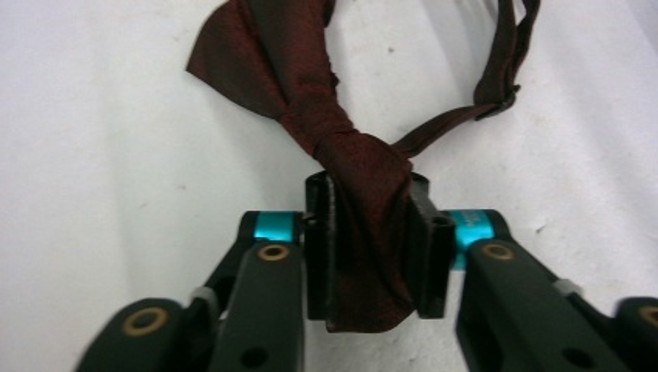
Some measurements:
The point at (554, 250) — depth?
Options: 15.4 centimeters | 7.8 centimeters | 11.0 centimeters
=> 11.0 centimeters
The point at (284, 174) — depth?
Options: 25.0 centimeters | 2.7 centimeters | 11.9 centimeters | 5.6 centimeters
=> 11.9 centimeters
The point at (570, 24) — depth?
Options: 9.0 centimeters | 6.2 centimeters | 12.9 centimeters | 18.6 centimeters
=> 12.9 centimeters
